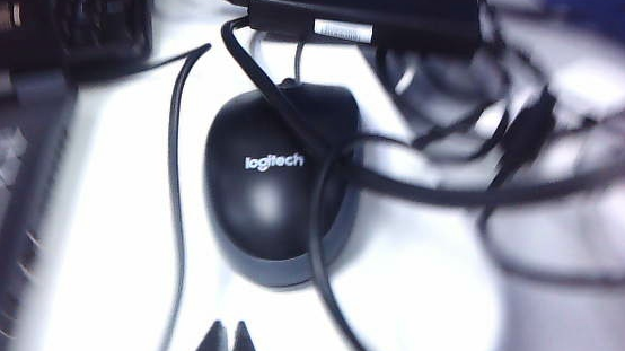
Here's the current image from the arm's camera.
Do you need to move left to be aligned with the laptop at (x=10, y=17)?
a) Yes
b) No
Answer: a
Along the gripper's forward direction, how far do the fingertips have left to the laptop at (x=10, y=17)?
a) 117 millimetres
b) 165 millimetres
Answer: b
